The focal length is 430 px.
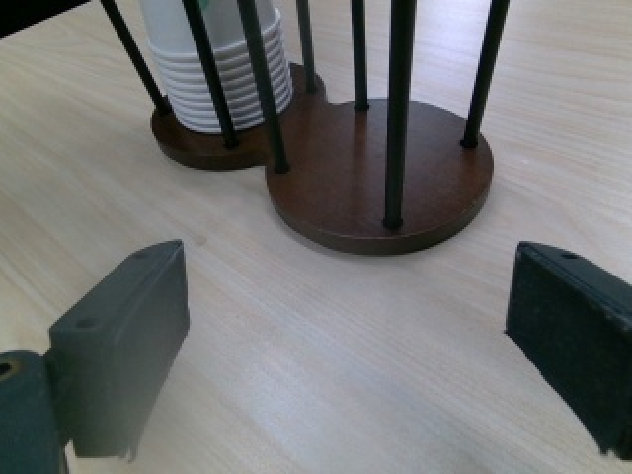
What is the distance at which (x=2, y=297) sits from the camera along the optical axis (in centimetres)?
19.0

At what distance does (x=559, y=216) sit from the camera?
18.4 cm

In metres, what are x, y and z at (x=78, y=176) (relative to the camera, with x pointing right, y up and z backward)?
(-0.138, 0.035, -0.246)

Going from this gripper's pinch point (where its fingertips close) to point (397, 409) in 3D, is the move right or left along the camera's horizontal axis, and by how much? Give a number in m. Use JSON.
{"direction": "right", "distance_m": 0.019}

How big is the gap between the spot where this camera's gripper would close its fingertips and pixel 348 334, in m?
0.054

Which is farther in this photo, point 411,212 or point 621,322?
point 411,212

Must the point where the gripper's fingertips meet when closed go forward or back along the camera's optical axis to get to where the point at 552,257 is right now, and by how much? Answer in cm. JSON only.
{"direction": "back", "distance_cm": 3.3}

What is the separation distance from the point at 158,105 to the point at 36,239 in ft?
0.337

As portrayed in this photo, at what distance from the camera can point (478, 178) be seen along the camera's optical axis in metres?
0.189

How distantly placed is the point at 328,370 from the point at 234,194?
4.23 inches

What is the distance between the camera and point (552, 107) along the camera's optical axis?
0.779 ft

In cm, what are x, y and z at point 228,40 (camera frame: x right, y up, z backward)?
(-4.2, 9.3, -20.2)

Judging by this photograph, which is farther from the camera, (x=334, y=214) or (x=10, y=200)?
(x=10, y=200)

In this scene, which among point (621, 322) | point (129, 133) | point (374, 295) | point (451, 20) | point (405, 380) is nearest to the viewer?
point (621, 322)

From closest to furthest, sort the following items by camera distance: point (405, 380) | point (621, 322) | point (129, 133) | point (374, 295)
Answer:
1. point (621, 322)
2. point (405, 380)
3. point (374, 295)
4. point (129, 133)

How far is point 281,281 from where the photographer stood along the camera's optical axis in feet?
0.583

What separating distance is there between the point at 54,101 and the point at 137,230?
0.181 meters

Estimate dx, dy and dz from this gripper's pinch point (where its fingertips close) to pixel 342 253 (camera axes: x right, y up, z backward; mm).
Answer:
(4, -1, -71)

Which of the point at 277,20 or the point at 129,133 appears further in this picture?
the point at 129,133

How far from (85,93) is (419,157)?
0.260m

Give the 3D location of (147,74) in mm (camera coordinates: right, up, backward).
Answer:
(-97, 93, -243)

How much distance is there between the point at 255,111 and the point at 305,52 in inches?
1.79

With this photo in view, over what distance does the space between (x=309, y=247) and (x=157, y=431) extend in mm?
91

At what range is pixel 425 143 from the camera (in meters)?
0.211

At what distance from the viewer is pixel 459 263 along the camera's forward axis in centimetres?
17.3

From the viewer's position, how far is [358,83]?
229 millimetres

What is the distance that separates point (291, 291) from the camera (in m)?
0.173
